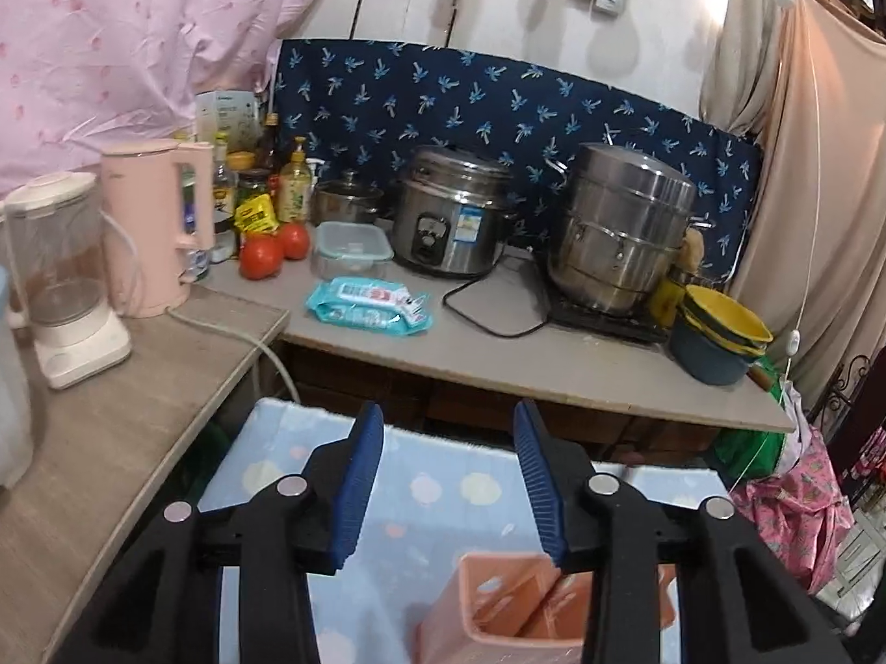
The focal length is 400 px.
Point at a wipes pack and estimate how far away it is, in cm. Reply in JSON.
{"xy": [368, 305], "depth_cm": 62.7}
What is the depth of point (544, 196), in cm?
105.5
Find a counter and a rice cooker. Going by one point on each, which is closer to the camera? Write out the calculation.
Counter: pixel (511, 351), depth ≈ 67.0 cm
Rice cooker: pixel (446, 221), depth ≈ 79.5 cm
Compare the depths: 67.0 < 79.5
Closer: counter
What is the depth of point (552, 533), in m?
0.072
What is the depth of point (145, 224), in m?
0.419
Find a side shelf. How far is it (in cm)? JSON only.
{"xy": [121, 403], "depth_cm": 32.7}
